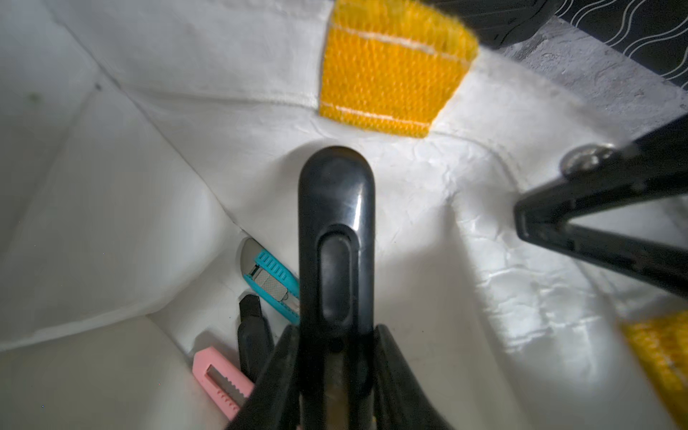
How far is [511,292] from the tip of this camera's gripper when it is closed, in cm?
7.2

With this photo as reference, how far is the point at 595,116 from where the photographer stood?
0.067 meters

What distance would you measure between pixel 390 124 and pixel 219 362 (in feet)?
0.749

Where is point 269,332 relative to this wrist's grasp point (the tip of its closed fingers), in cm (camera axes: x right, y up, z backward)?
(-6.5, -6.1, -12.8)

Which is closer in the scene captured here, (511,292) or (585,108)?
(585,108)

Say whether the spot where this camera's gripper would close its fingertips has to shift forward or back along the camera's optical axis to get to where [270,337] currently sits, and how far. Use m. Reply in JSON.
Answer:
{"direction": "forward", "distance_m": 0.127}

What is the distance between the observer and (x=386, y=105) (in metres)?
0.073

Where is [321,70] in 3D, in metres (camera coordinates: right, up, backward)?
(-0.005, 0.036, -0.069)

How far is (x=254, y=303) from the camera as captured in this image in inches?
9.04

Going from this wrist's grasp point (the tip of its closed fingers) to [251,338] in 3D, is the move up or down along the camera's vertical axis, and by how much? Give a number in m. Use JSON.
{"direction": "down", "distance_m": 0.061}

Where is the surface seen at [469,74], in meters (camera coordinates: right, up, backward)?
(0.036, 0.034, -0.066)

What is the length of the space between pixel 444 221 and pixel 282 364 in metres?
0.089

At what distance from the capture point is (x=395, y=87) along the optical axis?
69mm

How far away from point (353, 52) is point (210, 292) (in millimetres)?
250

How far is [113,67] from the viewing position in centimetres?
7.9

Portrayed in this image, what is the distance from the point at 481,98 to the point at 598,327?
8.2 centimetres

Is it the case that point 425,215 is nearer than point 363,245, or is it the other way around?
point 363,245

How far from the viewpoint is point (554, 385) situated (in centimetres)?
8.6

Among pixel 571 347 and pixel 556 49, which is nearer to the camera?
pixel 571 347

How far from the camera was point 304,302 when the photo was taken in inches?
3.28

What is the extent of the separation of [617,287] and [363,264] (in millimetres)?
82

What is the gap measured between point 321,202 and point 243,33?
5.0cm

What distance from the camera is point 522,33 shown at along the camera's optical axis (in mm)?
280

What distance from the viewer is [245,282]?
9.48 inches

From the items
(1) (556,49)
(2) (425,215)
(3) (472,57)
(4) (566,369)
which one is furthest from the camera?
(1) (556,49)

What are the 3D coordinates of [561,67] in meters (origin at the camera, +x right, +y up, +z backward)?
(0.278, 0.159, -0.300)

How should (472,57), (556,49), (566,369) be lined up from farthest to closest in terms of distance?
(556,49)
(566,369)
(472,57)
